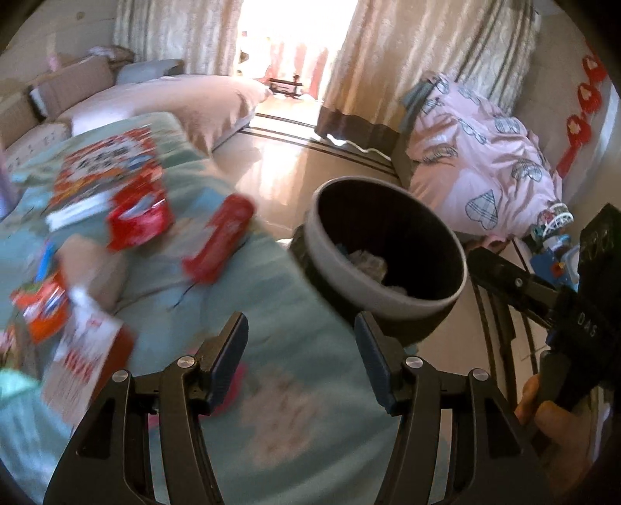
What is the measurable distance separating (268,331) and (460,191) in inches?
40.12

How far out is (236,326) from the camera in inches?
3.90

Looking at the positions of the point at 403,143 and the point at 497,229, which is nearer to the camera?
the point at 497,229

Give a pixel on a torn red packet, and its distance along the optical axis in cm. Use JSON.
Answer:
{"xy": [140, 218], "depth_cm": 16.1}

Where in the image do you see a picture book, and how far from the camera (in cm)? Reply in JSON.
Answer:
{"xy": [105, 171], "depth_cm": 20.7}

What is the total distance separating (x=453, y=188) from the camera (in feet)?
2.726

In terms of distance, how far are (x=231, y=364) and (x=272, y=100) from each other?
2.722m

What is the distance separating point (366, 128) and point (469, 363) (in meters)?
1.610

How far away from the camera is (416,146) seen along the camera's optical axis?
1088 mm

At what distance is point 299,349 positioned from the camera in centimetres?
16.6

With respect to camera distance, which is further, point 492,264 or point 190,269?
point 190,269

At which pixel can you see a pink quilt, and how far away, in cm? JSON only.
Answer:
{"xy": [485, 155], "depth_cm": 85.7}

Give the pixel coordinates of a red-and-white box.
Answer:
[89,357]

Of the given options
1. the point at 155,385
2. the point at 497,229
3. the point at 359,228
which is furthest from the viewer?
the point at 497,229

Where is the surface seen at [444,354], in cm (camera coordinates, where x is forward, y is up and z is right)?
(69.2, -36.1, 52.4)

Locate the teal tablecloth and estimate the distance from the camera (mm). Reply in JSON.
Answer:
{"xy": [272, 389], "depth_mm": 144}

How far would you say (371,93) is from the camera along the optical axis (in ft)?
4.430

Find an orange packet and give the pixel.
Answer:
[41, 307]

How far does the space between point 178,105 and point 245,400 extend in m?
1.062

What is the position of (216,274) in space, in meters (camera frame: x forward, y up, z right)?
(0.184, -0.016, -0.067)

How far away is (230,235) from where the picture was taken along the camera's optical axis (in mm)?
197

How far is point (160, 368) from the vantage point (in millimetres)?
133

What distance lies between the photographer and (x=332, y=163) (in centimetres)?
139.1
